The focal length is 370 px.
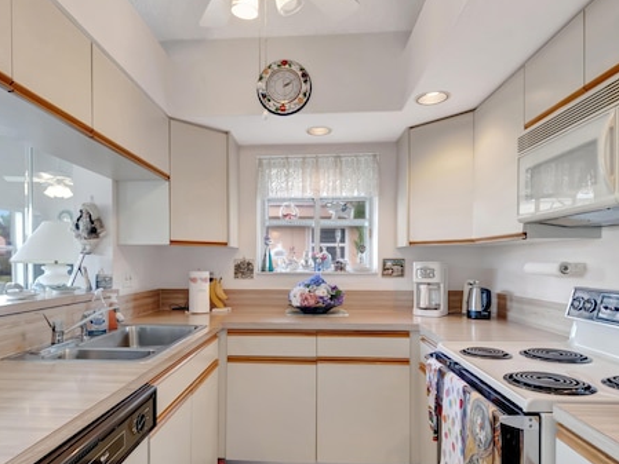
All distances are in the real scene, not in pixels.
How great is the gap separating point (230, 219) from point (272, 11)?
1236 mm

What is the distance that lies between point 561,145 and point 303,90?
1.05 meters

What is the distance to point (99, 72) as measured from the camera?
57.7 inches

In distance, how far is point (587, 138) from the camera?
121 cm

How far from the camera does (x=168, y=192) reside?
2.22 metres

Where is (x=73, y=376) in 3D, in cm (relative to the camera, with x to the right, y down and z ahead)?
(-73, 45, 106)

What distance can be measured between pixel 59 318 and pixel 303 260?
1.73m

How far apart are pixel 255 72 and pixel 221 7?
72 cm

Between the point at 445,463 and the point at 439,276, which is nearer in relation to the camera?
the point at 445,463

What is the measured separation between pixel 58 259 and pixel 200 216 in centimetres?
83

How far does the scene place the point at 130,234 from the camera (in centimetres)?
220

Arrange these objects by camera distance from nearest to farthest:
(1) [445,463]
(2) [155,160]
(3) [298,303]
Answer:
(1) [445,463], (2) [155,160], (3) [298,303]

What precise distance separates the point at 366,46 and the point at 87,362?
2.13 metres

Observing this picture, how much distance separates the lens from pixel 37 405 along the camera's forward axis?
2.70ft

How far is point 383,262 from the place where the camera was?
2.79 m

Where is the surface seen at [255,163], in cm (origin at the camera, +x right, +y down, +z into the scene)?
(-43, -53, 284)

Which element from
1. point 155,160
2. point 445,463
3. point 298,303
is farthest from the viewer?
point 298,303

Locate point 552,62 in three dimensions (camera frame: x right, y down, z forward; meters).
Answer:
(0.91, -0.64, 1.51)

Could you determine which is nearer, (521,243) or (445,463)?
(445,463)

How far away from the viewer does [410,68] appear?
2048mm

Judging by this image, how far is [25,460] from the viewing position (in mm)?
601

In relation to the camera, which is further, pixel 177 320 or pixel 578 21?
pixel 177 320

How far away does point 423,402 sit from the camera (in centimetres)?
200
